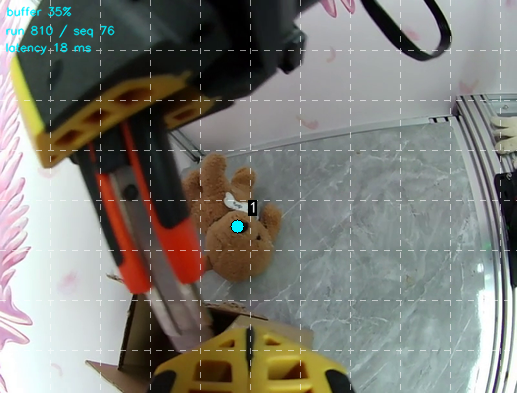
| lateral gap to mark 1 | Left 0.025 metres. |
